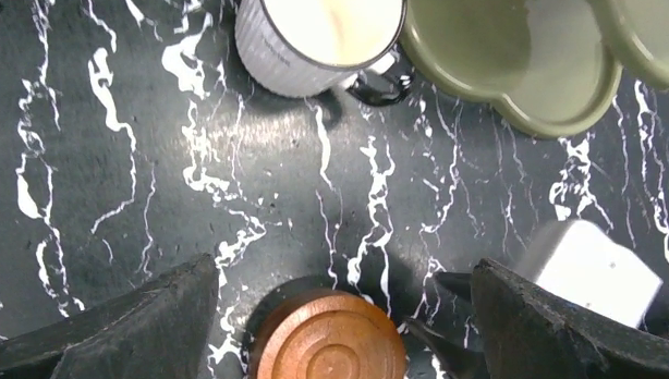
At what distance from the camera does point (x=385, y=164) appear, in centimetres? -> Somewhere near 38.0cm.
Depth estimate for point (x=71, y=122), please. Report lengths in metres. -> Somewhere near 0.304m.
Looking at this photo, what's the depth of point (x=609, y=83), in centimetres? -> The camera is 44.5cm from point (x=609, y=83).
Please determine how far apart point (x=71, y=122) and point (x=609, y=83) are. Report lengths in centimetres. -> Roughly 45.8cm.
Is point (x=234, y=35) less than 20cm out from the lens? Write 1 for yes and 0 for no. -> 0
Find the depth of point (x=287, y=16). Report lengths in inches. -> I'd say 10.0in.
